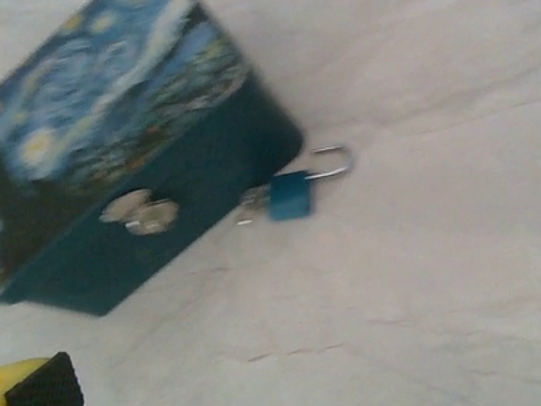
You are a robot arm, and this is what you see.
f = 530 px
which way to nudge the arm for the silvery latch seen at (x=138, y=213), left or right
left

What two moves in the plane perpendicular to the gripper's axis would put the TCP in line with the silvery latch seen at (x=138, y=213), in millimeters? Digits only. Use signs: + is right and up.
(-95, -56)

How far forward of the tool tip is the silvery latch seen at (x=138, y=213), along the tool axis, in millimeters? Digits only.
160

